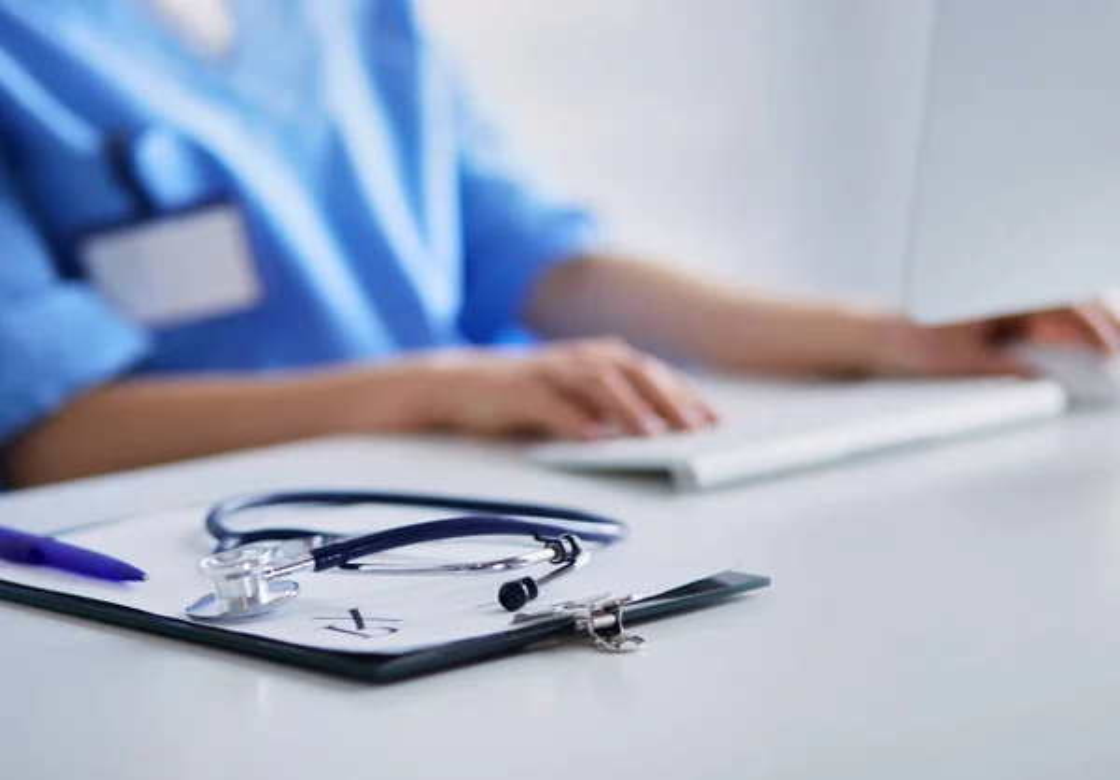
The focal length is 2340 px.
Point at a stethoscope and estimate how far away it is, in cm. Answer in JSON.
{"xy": [273, 585], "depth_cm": 96.4}
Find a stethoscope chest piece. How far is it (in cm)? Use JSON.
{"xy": [241, 585], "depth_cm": 94.3}
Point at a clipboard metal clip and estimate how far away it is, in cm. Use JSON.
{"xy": [594, 620], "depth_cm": 91.7}
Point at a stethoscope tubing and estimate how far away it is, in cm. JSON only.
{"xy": [407, 532], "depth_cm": 95.5}
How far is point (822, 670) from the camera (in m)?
0.88
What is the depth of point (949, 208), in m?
1.22
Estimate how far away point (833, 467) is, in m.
1.31
